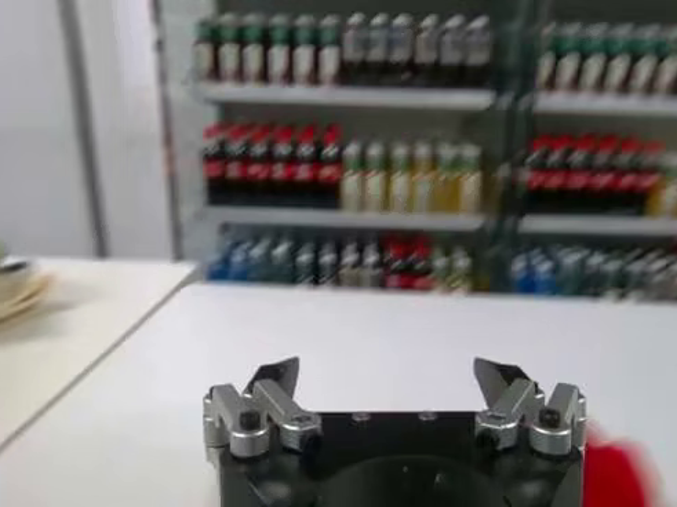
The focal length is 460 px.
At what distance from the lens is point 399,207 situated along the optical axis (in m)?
1.41

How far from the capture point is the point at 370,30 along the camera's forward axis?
50.82 inches

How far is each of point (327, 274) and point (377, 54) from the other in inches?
26.49

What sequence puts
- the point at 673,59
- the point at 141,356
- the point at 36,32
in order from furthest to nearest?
the point at 36,32
the point at 673,59
the point at 141,356

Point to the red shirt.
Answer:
(614, 474)

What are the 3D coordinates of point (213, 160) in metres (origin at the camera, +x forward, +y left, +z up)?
(1.398, 0.378, 0.281)

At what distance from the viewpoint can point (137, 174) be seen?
6.753 feet

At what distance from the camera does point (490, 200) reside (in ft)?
4.36

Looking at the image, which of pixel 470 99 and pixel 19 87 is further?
pixel 19 87

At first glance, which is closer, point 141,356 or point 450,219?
point 141,356

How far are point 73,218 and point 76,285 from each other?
169.1cm

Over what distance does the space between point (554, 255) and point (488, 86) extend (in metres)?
0.59

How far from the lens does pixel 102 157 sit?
204.4cm

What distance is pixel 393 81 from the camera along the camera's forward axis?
1346 millimetres

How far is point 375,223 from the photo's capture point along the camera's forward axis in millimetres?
1393

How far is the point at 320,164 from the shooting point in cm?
138.4

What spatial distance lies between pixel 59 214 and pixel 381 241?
149.8cm

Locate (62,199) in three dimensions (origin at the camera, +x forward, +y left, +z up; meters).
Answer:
(2.071, 1.227, 0.242)
